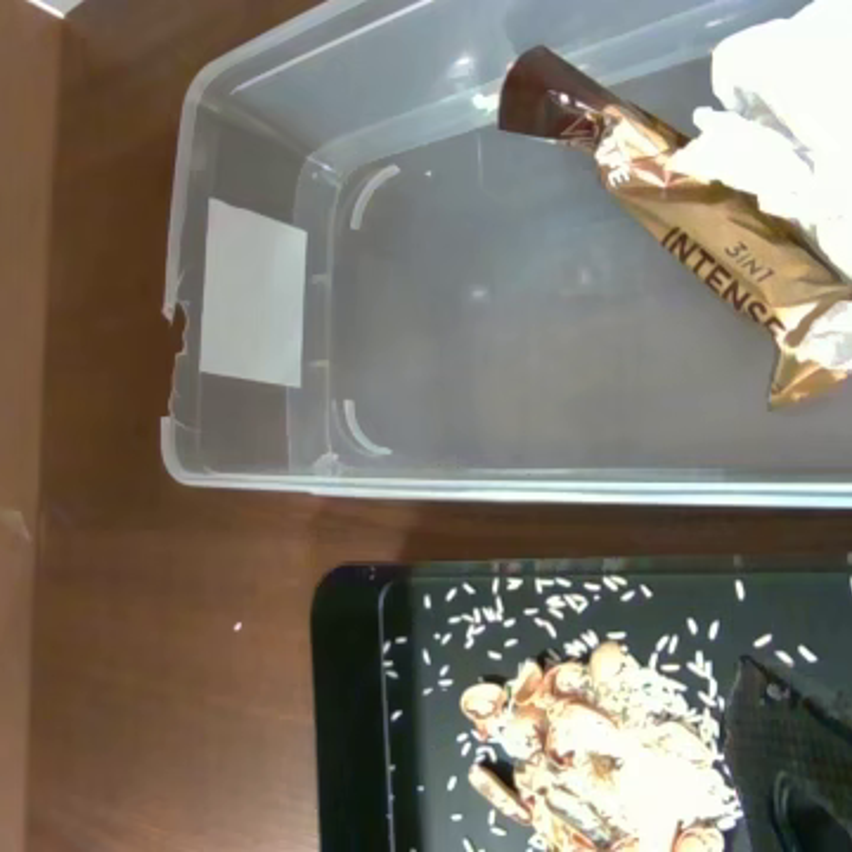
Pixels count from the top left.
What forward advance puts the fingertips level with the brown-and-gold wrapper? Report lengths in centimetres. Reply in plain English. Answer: 18.9 centimetres in the pointing direction.
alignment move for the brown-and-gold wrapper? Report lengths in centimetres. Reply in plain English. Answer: 13.1 centimetres to the right and 1.3 centimetres up to line up with the brown-and-gold wrapper.
